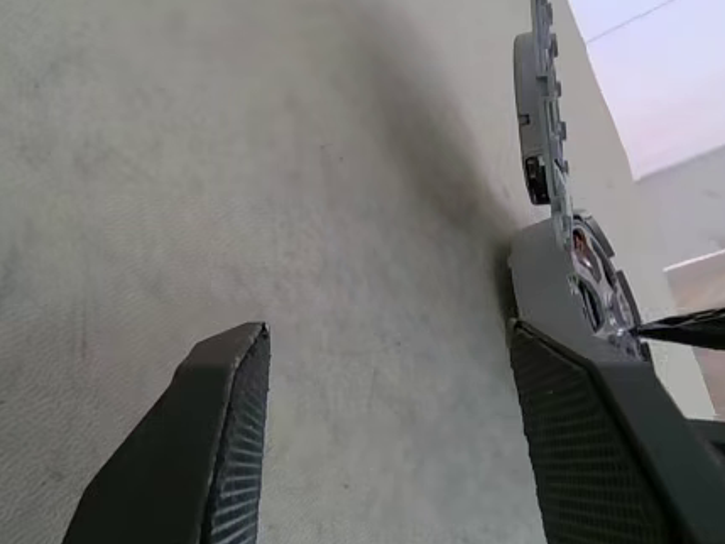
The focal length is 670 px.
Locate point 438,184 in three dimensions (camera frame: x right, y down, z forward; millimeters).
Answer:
(27, -31, 237)

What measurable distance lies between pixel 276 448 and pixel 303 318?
3.2 centimetres

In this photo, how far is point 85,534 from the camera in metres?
0.06

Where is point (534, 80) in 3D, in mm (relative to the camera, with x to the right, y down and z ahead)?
(60, -67, 237)

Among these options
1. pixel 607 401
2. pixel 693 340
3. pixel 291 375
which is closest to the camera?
pixel 607 401

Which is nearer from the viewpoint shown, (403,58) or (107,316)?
(107,316)

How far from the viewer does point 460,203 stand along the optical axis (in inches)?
9.74

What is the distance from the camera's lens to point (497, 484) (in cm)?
19.8

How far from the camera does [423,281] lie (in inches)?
7.98

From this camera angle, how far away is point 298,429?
0.439ft

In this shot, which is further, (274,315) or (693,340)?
(693,340)

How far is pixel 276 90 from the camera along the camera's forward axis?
0.17 metres

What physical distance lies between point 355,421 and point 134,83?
87mm

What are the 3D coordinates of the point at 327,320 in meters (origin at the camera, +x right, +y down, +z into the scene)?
(-0.008, 0.011, 0.155)

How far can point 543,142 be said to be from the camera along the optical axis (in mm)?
234

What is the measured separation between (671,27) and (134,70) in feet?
3.86

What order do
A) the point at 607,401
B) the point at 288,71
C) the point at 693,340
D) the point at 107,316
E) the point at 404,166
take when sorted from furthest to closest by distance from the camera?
the point at 693,340
the point at 404,166
the point at 288,71
the point at 107,316
the point at 607,401

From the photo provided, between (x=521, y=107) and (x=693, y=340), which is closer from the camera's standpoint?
(x=521, y=107)

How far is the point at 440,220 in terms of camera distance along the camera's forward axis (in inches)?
8.98

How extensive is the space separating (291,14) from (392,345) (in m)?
0.10

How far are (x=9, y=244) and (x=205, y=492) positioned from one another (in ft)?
0.18

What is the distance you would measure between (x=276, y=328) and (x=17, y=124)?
0.06m

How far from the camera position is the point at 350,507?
139 mm
